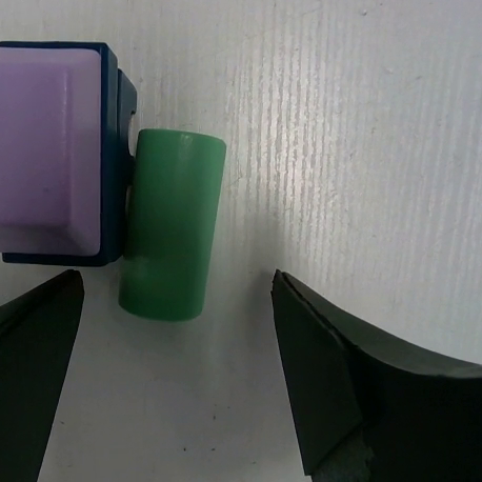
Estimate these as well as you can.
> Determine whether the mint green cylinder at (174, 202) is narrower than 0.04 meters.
yes
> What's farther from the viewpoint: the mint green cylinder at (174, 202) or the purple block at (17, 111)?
mint green cylinder
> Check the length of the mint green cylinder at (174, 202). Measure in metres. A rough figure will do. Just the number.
0.06
